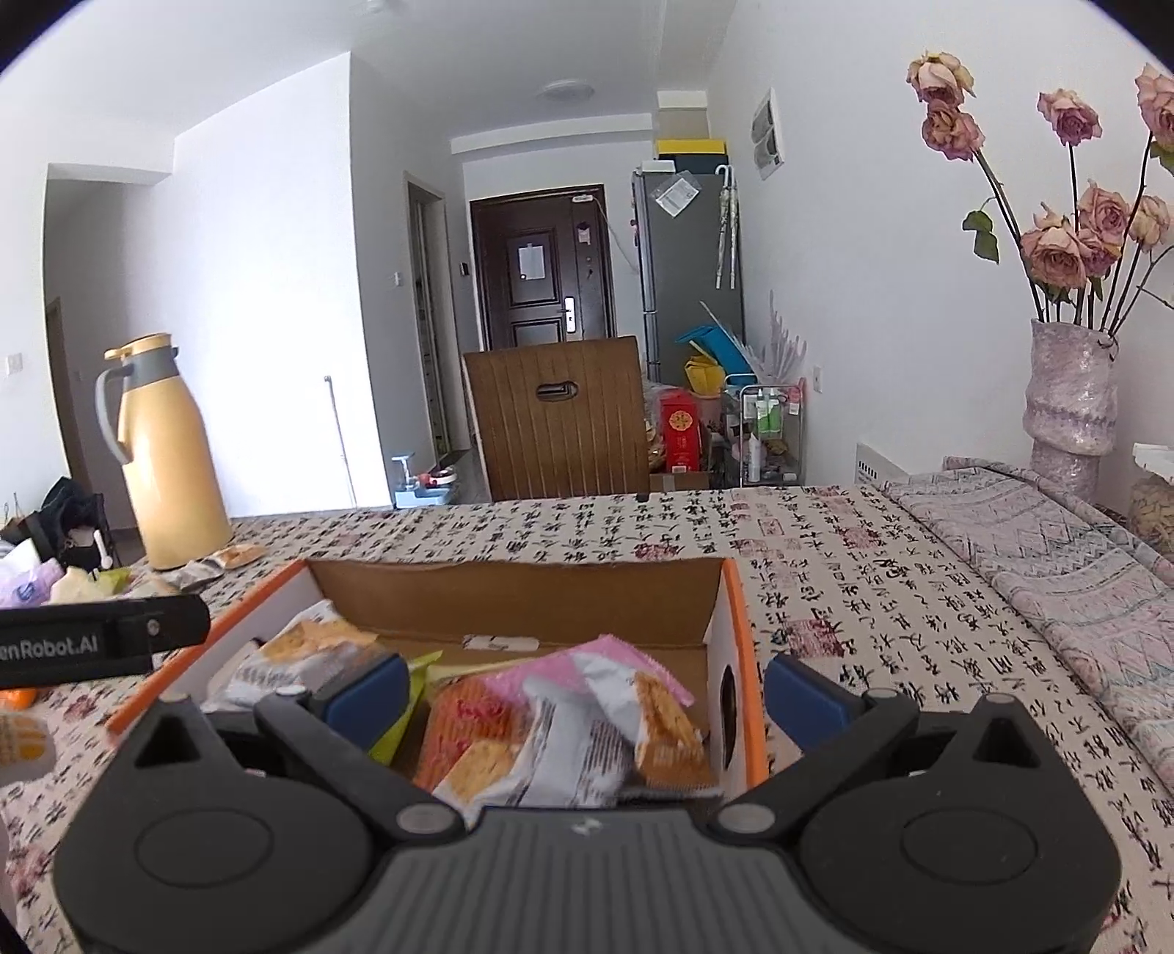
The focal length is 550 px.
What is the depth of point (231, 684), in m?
0.238
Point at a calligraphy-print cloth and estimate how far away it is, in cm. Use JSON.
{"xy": [845, 584], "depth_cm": 42.0}
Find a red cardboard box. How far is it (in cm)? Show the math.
Position in the image: (679, 409)
Endpoints: (678, 390), (684, 471)
Size in pixels = sqrt((684 - 678)**2 + (471 - 390)**2) = 81 px
Actual size ~ 29.1 cm
Distance = focal length * actual size / size in pixels = 550 * 29.1 / 81 = 197.6 cm
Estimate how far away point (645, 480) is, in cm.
122.0
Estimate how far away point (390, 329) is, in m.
2.820
